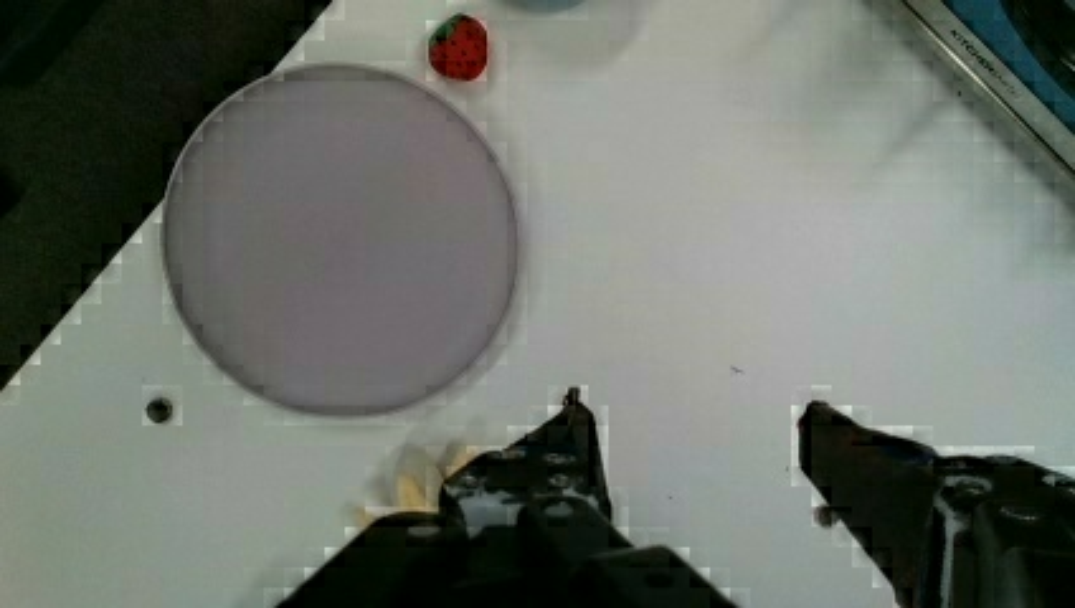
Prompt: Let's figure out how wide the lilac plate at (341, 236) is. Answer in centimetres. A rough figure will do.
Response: About 23cm.

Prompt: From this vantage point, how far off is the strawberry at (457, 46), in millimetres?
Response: About 529mm.

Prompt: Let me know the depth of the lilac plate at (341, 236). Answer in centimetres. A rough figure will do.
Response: About 52cm.

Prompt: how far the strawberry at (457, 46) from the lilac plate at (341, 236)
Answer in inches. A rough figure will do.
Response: About 6in.

